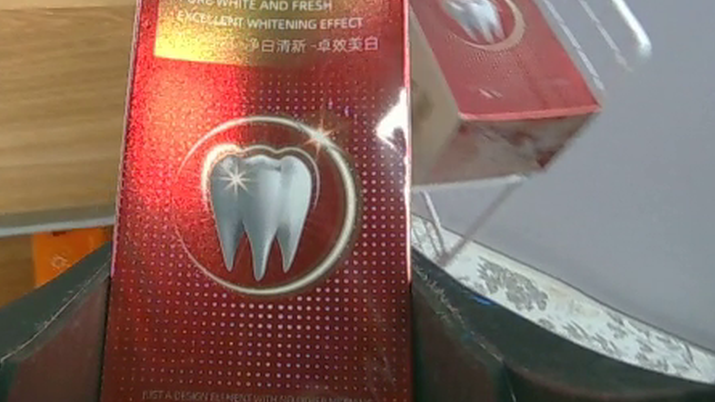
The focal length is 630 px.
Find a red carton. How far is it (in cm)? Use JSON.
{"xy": [257, 364], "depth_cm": 10.6}
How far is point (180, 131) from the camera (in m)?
0.117
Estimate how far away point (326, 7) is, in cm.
12.5
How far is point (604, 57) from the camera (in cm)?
21.0
